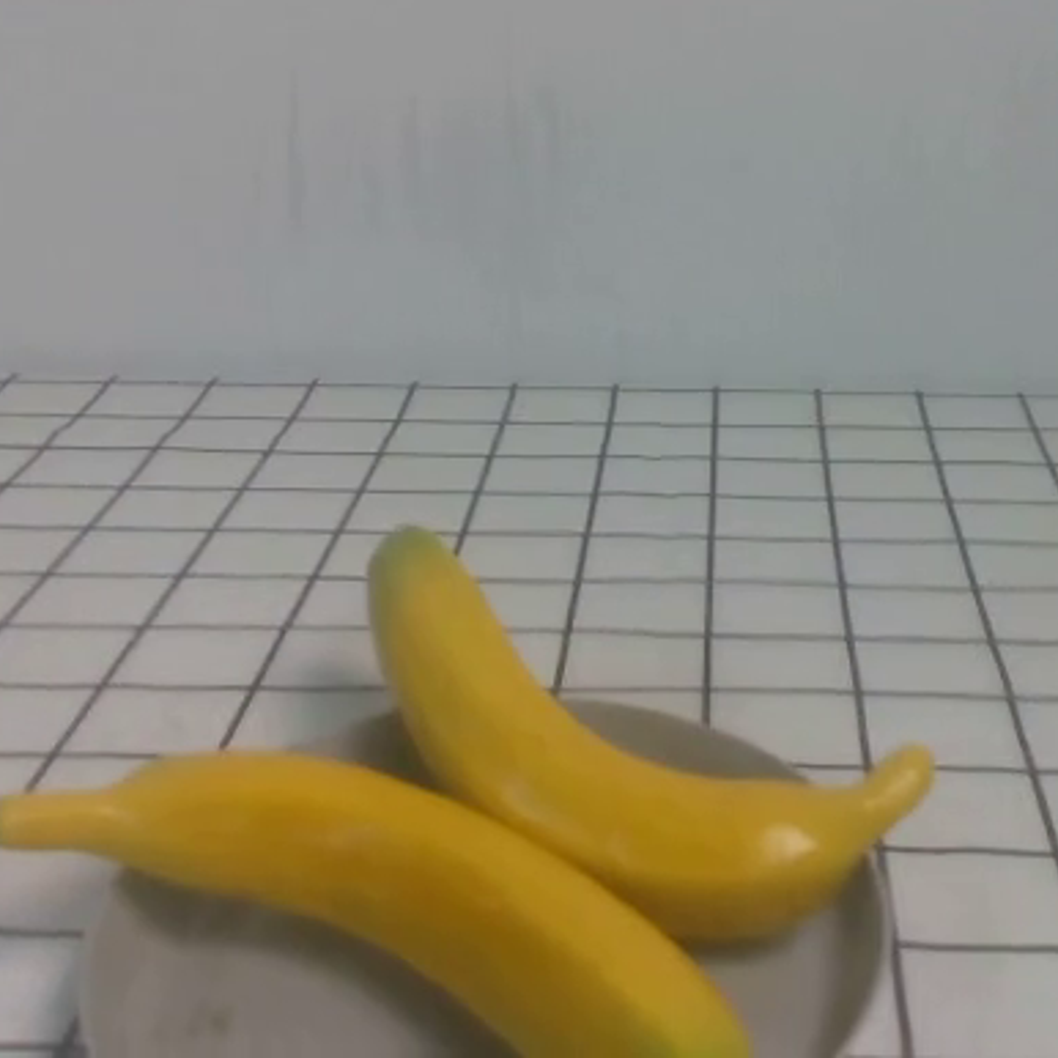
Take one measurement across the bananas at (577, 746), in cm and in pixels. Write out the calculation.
Real size ≈ 14.2 cm
Edge pixels: (381, 661), (856, 867)
Apparent size = √((856 - 381)² + (867 - 661)²) = 518 px
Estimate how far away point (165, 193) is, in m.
0.742
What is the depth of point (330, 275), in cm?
76.1
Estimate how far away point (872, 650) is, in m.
0.562
